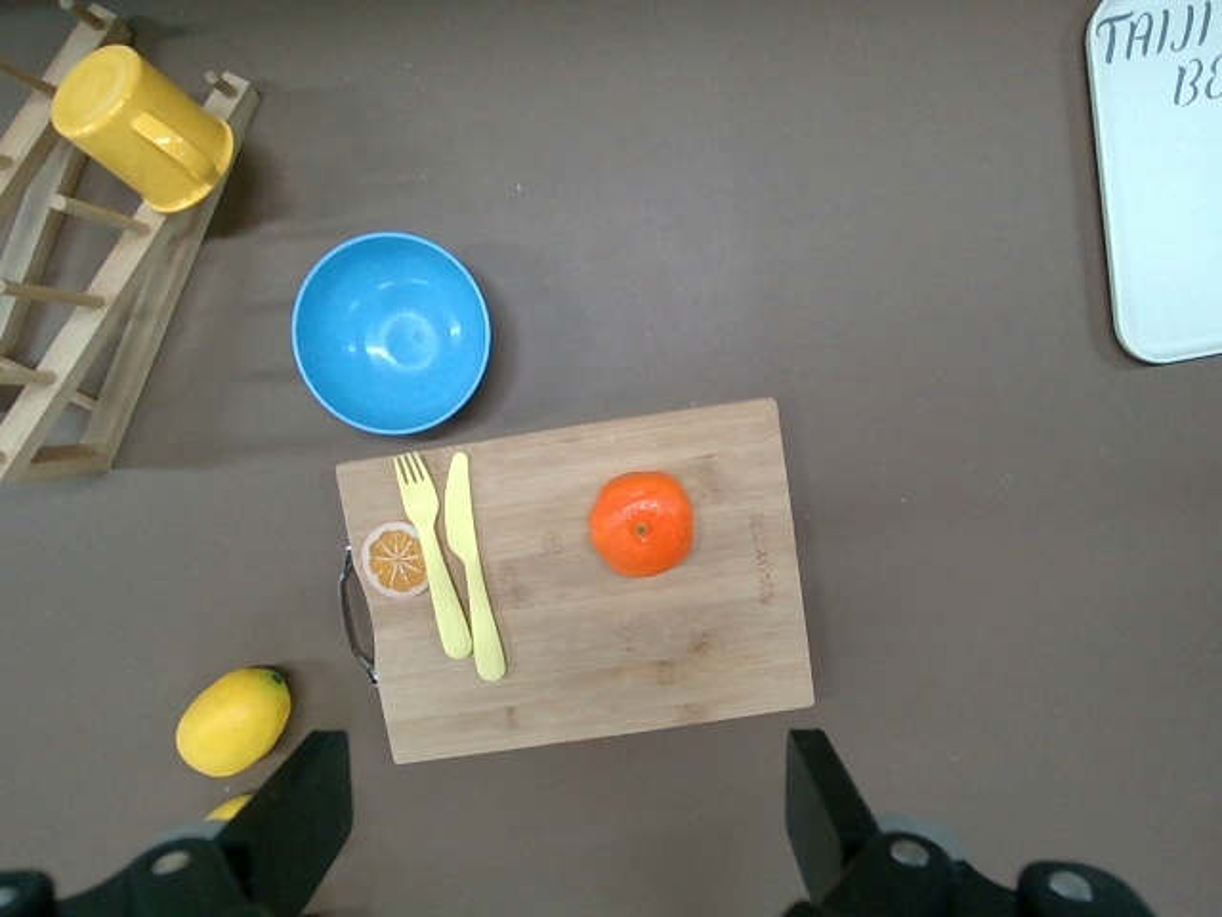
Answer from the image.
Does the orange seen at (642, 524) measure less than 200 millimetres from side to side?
yes
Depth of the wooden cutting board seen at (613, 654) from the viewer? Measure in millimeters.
561 millimetres
